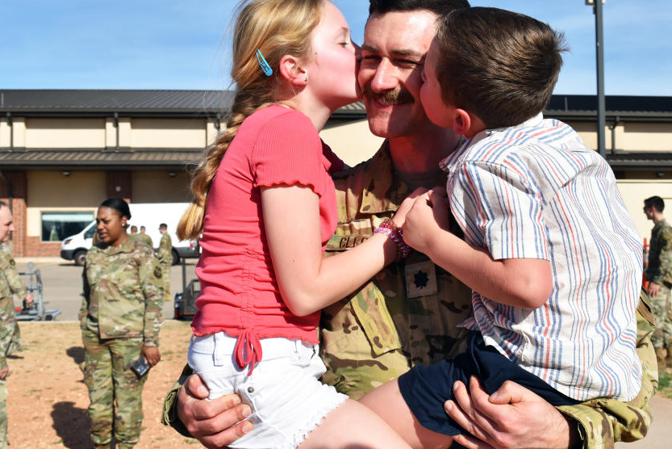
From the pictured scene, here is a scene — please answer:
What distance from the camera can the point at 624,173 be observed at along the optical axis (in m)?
26.1

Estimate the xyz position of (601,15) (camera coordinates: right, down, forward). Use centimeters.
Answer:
(366, -287, 879)

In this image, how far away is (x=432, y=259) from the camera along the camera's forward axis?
5.75 feet

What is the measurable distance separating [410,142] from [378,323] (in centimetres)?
69

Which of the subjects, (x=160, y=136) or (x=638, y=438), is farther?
(x=160, y=136)

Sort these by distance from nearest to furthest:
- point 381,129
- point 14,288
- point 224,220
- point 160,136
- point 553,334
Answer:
point 553,334
point 224,220
point 381,129
point 14,288
point 160,136

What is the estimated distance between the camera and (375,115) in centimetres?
226

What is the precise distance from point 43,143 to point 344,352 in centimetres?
3087

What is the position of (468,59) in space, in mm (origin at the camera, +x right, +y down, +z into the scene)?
(347, -433, 1676)

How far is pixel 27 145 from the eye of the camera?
29.5m

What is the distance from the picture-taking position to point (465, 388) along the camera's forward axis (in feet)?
5.48

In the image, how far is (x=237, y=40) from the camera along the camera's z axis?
7.25ft

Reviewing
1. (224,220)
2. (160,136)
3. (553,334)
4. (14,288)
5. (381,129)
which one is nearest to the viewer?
(553,334)

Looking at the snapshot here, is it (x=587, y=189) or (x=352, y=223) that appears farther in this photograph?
(x=352, y=223)

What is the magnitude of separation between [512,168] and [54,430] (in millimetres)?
7845

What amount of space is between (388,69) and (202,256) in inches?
35.2

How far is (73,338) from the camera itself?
11997mm

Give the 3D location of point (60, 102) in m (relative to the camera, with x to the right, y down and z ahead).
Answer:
(-14.28, -6.29, 33.21)

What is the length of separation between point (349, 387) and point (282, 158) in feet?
2.38

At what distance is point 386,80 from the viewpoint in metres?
2.19

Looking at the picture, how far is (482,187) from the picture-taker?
1.55 meters

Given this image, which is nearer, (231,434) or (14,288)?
(231,434)

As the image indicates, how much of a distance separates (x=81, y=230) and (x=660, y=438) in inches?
1034
